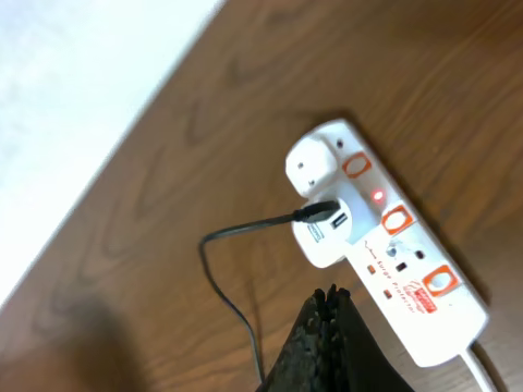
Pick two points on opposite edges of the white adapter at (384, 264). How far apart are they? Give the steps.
Actual size ≈ 20.8 cm
Edge pixels: (295, 145), (453, 357)
Size in the image = √((453 − 295)² + (357 − 145)²) = 264 px
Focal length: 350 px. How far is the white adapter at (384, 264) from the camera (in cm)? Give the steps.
Distance from the camera = focal length × actual size / size in the image = 350 × 20.8 / 264 = 27.6 cm
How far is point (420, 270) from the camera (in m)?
0.26
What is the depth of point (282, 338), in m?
0.36
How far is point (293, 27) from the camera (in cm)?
35.0
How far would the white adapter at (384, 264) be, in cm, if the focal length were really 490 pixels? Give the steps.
Distance from the camera = focal length × actual size / size in the image = 490 × 20.8 / 264 = 38.6 cm
